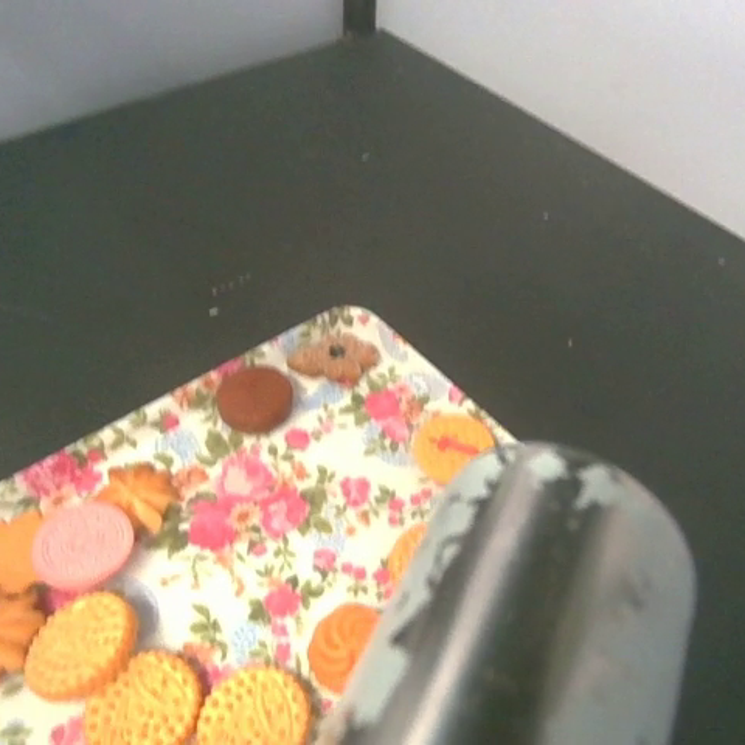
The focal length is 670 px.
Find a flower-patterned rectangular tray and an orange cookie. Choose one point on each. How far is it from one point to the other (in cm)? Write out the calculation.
Flower-patterned rectangular tray: pixel (303, 495), depth ~ 37.6 cm
Orange cookie: pixel (2, 565), depth ~ 31.7 cm
Offset in the image plane ~ 13.2 cm
Depth offset = 37.6 - 31.7 = 5.9 cm
Straight-line distance = sqrt(offset in the image plane**2 + depth offset**2) = sqrt(13.2**2 + 5.9**2) = 14.5 cm
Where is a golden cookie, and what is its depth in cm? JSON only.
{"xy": [79, 652], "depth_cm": 29.3}
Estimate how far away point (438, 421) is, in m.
0.404
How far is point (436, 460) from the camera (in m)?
0.387
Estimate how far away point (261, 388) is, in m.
0.401
